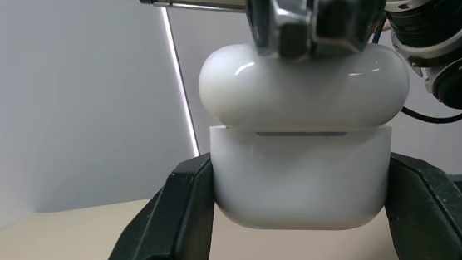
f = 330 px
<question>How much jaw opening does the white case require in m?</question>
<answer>0.047 m</answer>
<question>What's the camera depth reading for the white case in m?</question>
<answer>0.082 m</answer>
